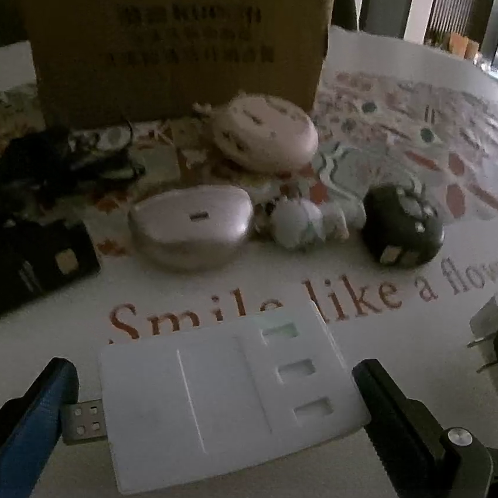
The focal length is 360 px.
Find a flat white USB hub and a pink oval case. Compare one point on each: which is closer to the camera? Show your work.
Flat white USB hub: at (230, 405), depth ≈ 9.6 cm
Pink oval case: at (189, 229), depth ≈ 16.0 cm
Depths: 9.6 < 16.0
Closer: flat white USB hub
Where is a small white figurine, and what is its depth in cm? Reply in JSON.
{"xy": [300, 224], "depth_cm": 17.0}
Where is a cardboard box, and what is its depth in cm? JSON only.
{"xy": [177, 30], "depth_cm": 21.4}
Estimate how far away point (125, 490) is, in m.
0.079
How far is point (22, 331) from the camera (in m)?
0.150
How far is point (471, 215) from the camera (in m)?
0.220
